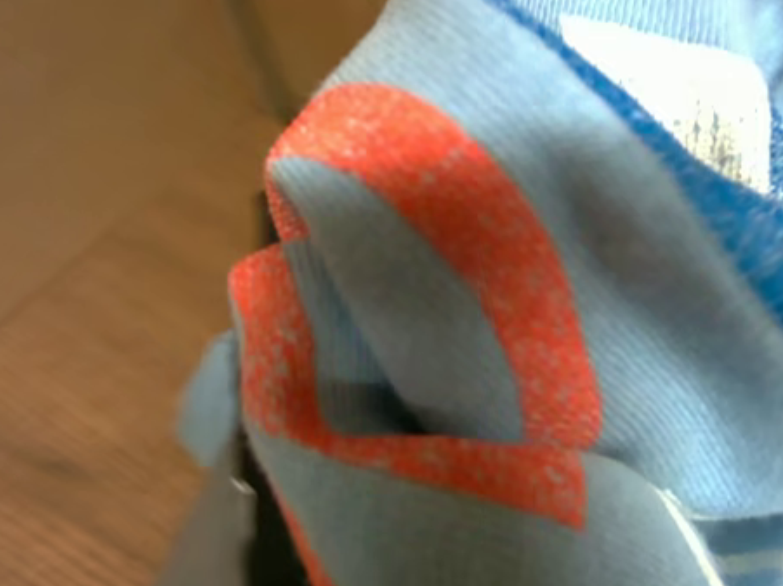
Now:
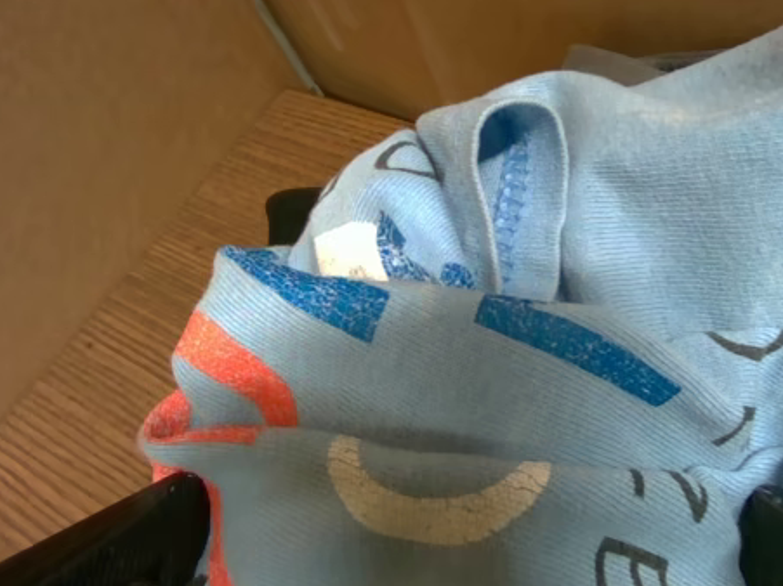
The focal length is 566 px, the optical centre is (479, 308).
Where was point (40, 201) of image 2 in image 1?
[78, 164]
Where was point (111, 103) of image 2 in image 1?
[144, 102]
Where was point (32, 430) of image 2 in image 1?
[32, 333]
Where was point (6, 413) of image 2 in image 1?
[9, 318]
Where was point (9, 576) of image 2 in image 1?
on the gripper
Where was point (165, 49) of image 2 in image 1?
[190, 70]
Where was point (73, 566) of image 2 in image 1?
on the gripper
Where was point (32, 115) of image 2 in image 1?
[90, 104]
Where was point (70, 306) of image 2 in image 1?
[76, 244]
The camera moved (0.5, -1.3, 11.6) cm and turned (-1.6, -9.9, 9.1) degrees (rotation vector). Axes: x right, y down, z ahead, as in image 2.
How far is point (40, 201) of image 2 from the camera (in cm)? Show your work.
In image 1: (78, 164)
Lens distortion: small
Without the rotation = (78, 164) rotated by (1.6, 9.9, -9.1) degrees = (192, 214)
Disparity in x = 192 - 40 = 152 px
Pixels from centre = 192 - 479 = -287 px
Depth = (focal length × move right - pixels from centre × move ahead) / disparity = (566 × 0.5 - (-287) × 11.6) / 152 = (283 - (-3329.2)) / 152 = 3612.2 / 152 = 23.8 cm
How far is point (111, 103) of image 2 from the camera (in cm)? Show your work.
In image 1: (144, 102)
Lens distortion: small
Without the rotation = (144, 102) rotated by (1.6, 9.9, -9.1) degrees = (236, 146)
Disparity in x = 236 - 111 = 125 px
Pixels from centre = 236 - 479 = -243 px
Depth = (focal length × move right - pixels from centre × move ahead) / disparity = (566 × 0.5 - (-243) × 11.6) / 125 = (283 - (-2818.8)) / 125 = 3101.8 / 125 = 24.8 cm
